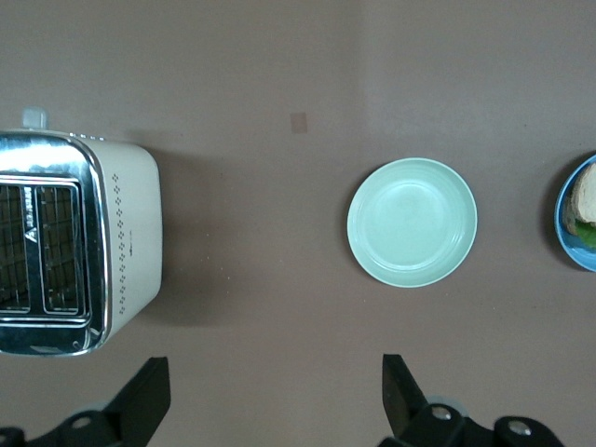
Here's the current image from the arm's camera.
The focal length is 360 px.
[INFO] the pale mint-green plate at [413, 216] lateral position vs fingertips: right: 18.3 cm
[INFO] forward reach from the jaw tips to the pale mint-green plate: 39.9 cm
[INFO] EE vertical move in image to aim at the pale mint-green plate: up
